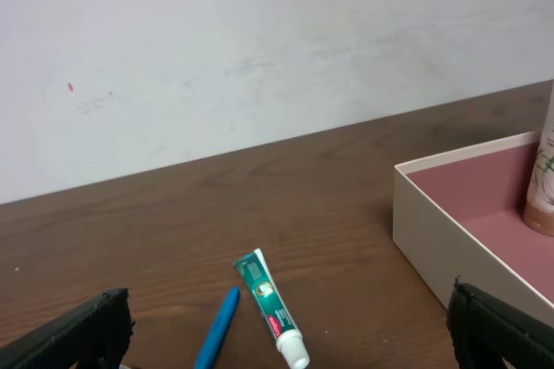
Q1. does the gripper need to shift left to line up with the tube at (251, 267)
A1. yes

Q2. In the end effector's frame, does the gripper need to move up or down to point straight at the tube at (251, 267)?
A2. down

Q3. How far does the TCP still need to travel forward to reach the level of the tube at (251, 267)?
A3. 19.2 centimetres

